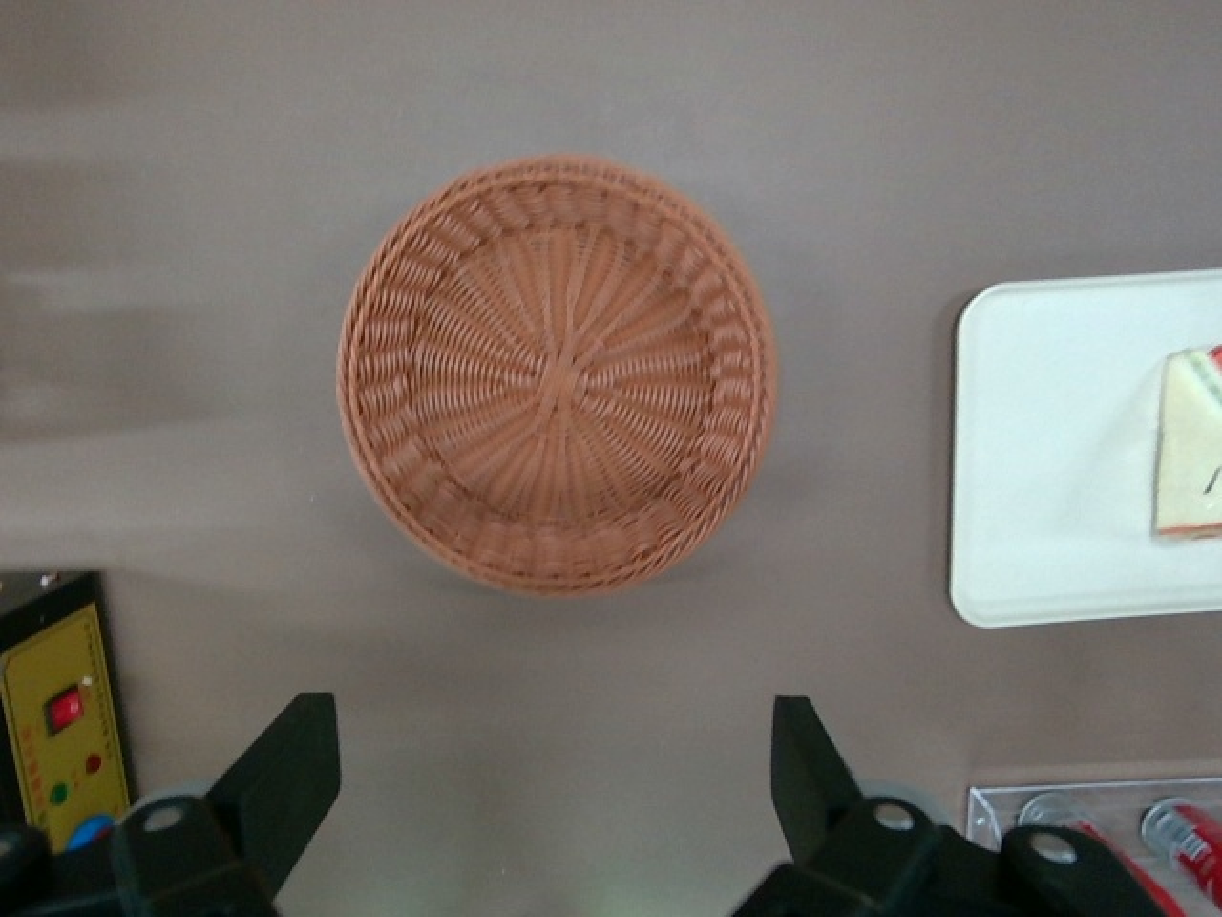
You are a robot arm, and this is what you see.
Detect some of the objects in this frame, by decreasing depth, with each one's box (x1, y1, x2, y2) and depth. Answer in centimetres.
1. white rectangular tray: [951, 269, 1222, 627], 55.5 cm
2. round wicker basket: [338, 157, 777, 594], 53.5 cm
3. yellow control box: [0, 573, 134, 852], 51.5 cm

